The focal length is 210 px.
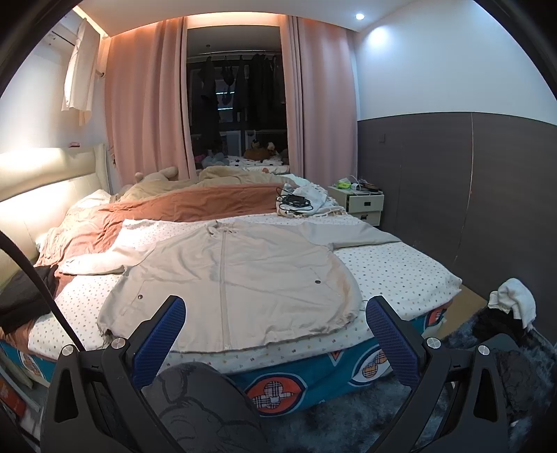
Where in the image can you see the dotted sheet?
(393,272)

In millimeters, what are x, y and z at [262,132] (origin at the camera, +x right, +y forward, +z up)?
(-181, 2418, 1200)

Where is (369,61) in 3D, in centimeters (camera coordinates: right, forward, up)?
(98.7, 163.5, 183.2)

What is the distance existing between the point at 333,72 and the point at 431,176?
4.206 feet

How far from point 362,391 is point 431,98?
198.8 centimetres

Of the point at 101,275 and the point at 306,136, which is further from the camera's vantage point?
the point at 306,136

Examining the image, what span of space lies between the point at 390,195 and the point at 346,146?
0.634 m

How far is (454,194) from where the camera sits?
1.180 m

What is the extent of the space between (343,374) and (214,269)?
453 millimetres

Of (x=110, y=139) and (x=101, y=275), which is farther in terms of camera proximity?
(x=110, y=139)

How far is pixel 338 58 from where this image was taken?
5.071 ft

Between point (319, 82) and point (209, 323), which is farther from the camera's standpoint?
point (319, 82)

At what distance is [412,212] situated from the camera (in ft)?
5.363

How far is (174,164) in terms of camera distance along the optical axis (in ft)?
5.515

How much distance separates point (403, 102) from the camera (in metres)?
1.482

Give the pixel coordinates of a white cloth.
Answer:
(515,299)

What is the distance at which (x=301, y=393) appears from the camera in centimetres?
42.5

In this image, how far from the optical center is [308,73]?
5.006ft

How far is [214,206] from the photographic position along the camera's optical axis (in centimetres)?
113.9
